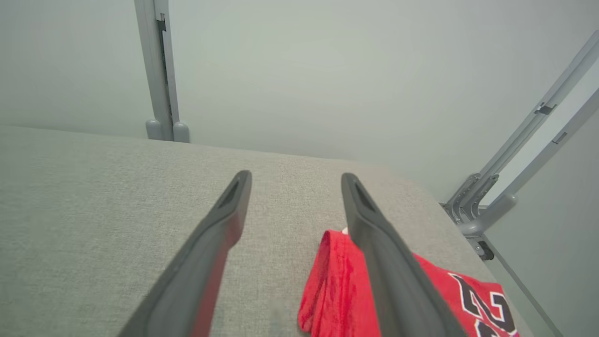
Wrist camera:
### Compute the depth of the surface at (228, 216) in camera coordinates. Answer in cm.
approximately 8.0 cm

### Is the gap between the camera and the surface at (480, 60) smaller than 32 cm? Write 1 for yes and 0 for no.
0

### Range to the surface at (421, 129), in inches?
approximately 26.9 in

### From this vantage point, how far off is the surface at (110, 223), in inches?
approximately 8.9 in

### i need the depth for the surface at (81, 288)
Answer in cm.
approximately 17.6 cm

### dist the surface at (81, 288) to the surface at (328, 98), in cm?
approximately 57.5 cm

